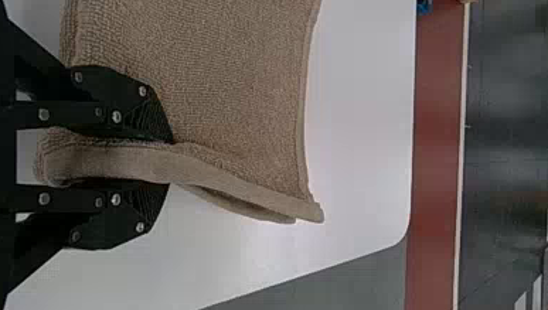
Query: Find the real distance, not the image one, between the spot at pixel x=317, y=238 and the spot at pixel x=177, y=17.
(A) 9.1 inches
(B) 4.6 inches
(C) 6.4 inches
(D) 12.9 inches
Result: A
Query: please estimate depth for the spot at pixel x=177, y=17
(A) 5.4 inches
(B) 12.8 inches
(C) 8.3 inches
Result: C
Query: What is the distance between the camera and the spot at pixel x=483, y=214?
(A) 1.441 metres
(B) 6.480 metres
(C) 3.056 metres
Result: C
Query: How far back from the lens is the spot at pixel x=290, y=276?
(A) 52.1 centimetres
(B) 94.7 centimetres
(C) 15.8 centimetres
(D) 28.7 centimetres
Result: D
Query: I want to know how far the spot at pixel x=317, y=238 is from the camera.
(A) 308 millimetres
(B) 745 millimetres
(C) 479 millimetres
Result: A
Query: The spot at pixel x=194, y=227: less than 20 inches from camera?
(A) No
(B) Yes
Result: B
